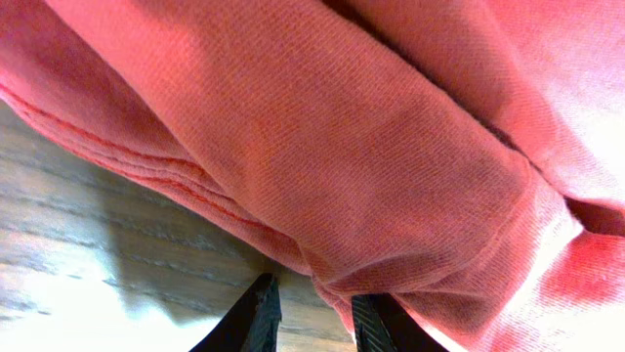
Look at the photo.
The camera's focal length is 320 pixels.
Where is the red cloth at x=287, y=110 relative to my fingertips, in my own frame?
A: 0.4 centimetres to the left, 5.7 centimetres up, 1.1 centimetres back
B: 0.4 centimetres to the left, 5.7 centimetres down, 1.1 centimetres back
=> A: 0.4 centimetres to the left, 5.7 centimetres up, 1.1 centimetres back
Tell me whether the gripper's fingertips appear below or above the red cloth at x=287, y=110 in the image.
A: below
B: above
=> A: below
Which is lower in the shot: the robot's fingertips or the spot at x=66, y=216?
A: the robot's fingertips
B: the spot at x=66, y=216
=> A: the robot's fingertips
